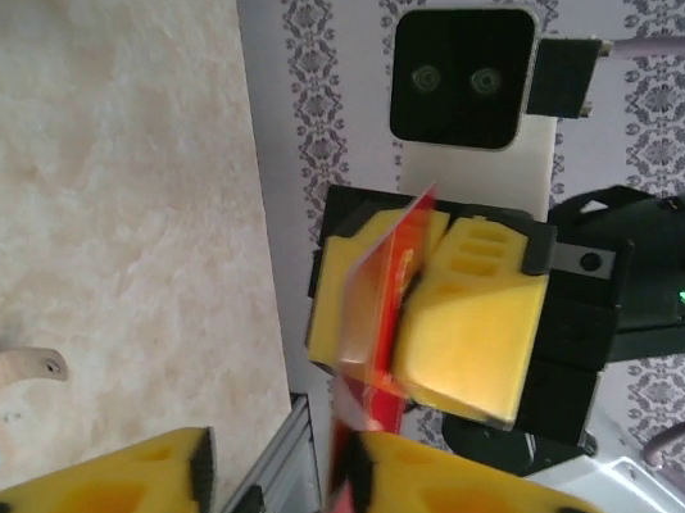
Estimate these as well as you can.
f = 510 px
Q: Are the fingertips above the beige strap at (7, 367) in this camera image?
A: no
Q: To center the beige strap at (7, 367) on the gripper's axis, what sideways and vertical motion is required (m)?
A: left by 0.162m, down by 0.110m
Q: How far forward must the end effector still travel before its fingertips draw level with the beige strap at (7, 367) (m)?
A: approx. 0.170m
